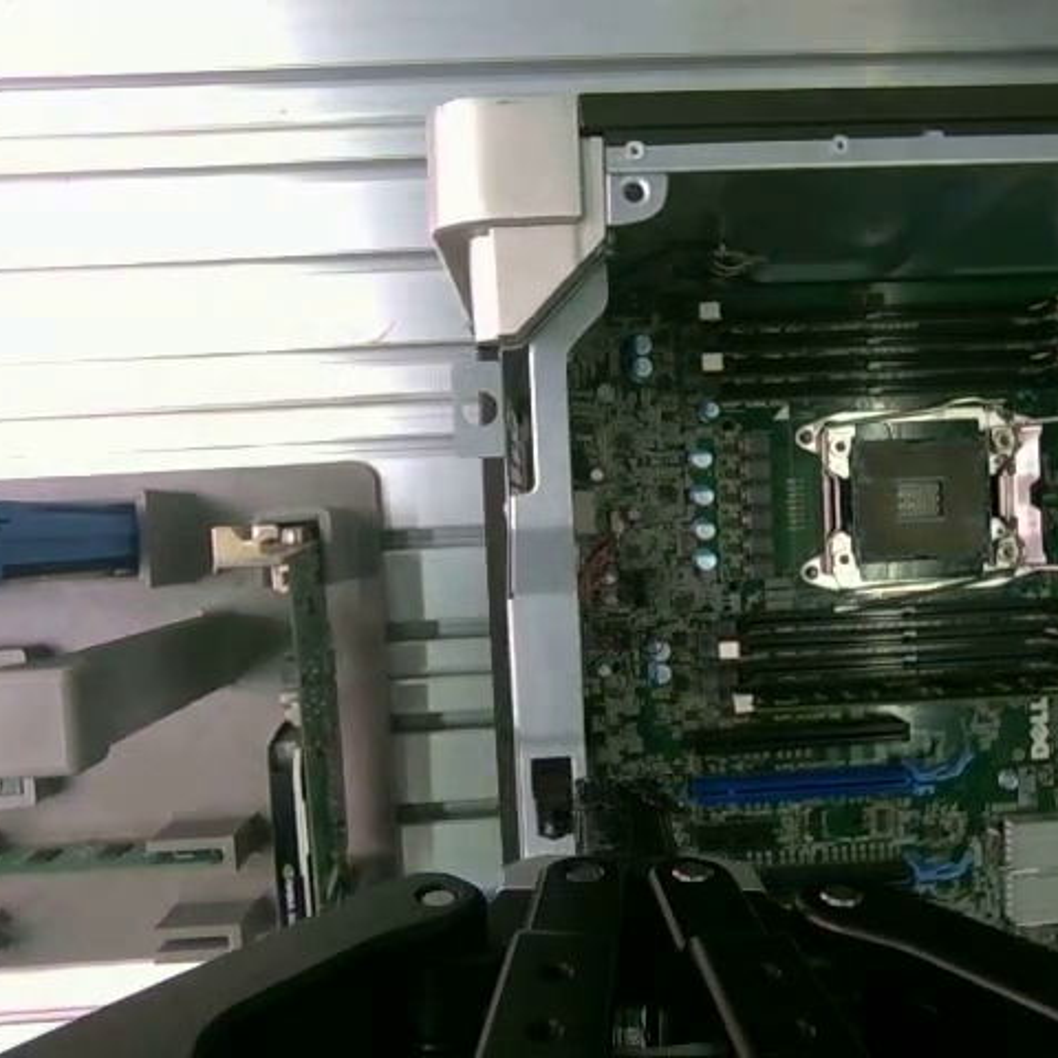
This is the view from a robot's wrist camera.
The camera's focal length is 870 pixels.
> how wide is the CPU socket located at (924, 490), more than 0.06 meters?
yep
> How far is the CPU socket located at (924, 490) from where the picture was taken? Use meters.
roughly 0.359 meters
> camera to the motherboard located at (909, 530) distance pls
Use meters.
roughly 0.359 meters
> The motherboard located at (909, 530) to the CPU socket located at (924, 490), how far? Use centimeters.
roughly 1.8 centimeters
